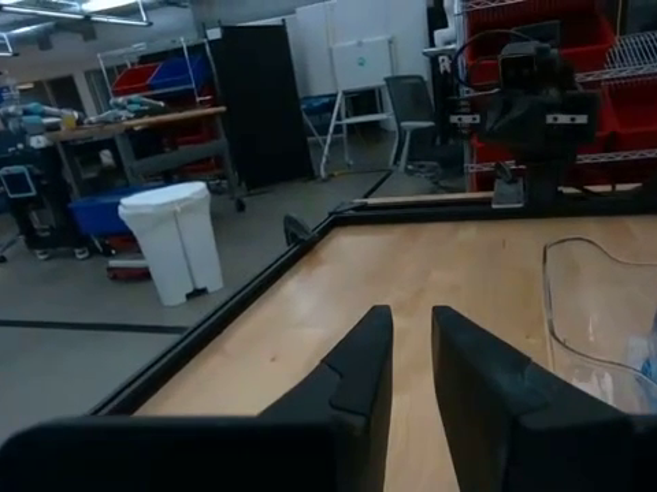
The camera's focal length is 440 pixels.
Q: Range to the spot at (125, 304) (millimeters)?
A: 2732 millimeters.
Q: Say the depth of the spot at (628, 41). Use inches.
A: 67.6 inches.
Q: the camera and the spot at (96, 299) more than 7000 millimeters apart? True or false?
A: False.
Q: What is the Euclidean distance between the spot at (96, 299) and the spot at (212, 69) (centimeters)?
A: 265.9 centimeters.
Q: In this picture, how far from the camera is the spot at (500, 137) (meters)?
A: 0.517 meters.
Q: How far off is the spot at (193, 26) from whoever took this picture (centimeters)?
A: 554.2 centimeters.
